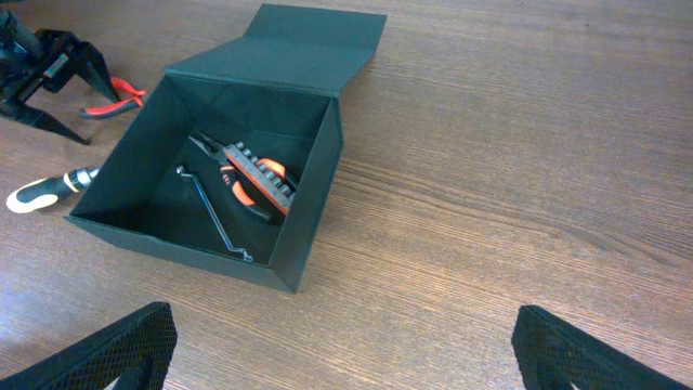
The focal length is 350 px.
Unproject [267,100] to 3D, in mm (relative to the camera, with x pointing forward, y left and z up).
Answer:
(378, 81, 101)

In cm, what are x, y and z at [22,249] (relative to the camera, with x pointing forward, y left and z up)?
(38.7, 35.7, -6.2)

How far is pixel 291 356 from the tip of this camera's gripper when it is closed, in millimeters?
248

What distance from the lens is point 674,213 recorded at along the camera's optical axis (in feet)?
1.134

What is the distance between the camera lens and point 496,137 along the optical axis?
1.335 feet

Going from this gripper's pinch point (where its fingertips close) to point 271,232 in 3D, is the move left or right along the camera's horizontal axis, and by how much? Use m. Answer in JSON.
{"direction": "left", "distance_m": 0.075}

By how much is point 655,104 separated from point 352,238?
39.3 centimetres

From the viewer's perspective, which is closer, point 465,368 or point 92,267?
point 465,368

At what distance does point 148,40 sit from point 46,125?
231 mm

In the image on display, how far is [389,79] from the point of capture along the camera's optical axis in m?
0.464

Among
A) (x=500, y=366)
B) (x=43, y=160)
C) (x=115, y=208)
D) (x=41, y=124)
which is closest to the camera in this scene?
(x=500, y=366)

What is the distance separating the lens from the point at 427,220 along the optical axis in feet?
1.192

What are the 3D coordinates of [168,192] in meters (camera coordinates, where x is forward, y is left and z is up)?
(0.403, 0.202, 0.002)

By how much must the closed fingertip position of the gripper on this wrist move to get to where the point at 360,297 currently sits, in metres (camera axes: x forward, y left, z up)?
(0.237, -0.016, -0.063)

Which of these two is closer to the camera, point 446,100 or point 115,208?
point 115,208

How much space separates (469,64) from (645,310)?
1.093ft

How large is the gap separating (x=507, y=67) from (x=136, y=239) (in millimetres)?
472

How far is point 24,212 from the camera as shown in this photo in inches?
16.11

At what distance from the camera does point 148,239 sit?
0.962 feet

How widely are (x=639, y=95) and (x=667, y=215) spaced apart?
16.1 cm

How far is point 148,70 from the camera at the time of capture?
511mm

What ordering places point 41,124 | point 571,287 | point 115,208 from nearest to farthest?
point 571,287, point 115,208, point 41,124

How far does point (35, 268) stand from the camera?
1.228 feet

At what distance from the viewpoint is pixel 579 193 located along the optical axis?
36.4 centimetres

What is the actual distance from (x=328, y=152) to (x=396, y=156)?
0.088m

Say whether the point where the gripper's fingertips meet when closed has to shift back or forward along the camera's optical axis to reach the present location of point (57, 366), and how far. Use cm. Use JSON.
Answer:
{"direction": "back", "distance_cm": 3.4}

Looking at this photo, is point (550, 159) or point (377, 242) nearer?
point (377, 242)
